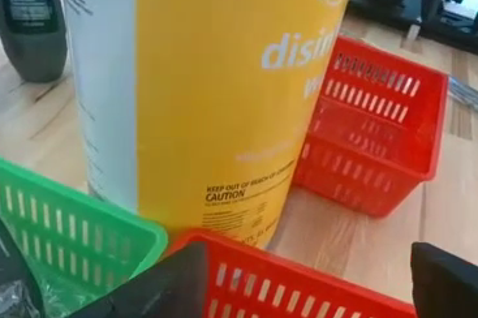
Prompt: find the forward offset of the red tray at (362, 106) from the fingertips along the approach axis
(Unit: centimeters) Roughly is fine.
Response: 30

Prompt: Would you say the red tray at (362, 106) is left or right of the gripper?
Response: right

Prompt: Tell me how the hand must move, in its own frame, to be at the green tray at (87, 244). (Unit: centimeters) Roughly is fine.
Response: left: 10; down: 4; forward: 9

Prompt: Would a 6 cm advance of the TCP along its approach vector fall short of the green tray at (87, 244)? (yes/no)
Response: yes

